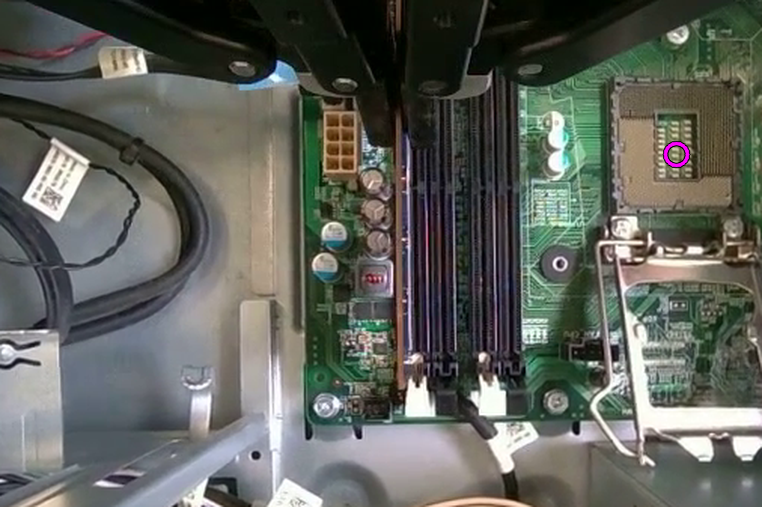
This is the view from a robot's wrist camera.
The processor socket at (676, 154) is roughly 1.6 in across.
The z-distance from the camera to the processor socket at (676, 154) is 7.4 in.
